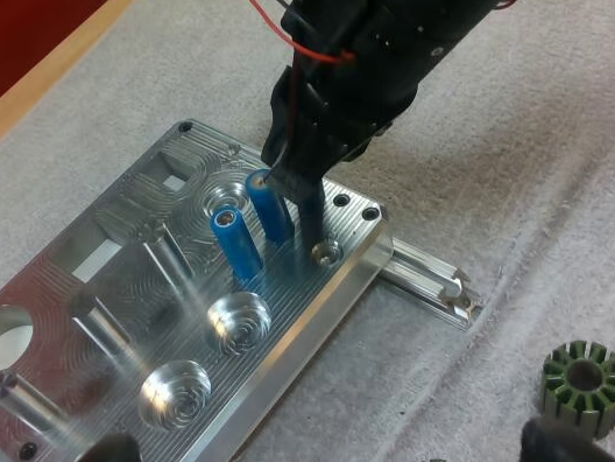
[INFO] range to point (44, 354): 16.3 in
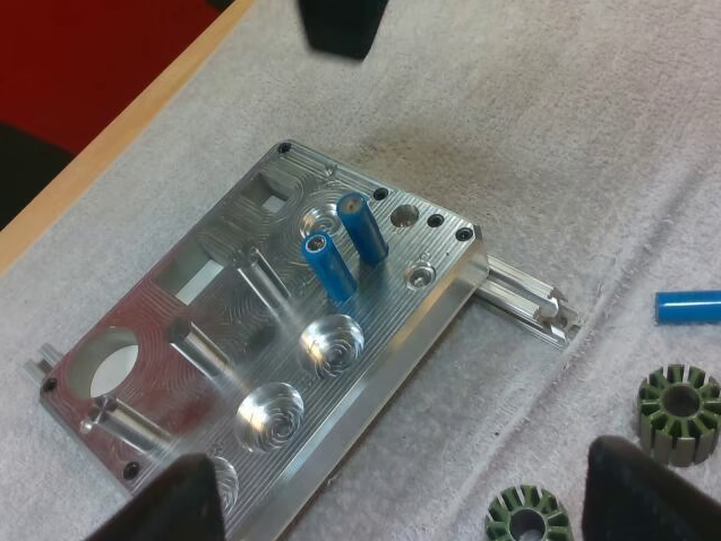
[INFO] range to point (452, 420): 16.1 in
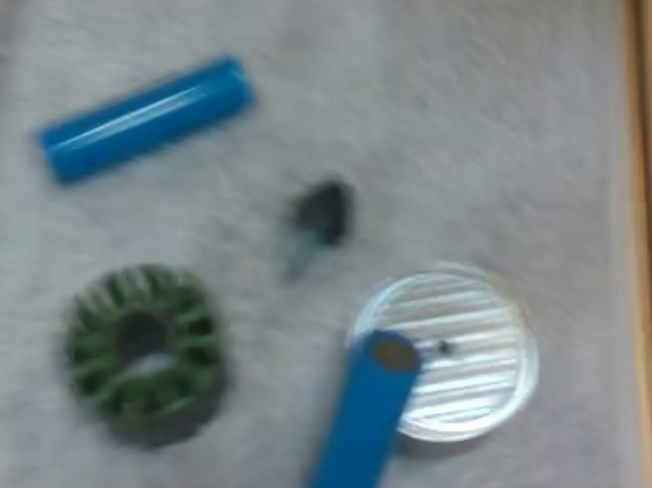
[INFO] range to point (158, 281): 10.0 in
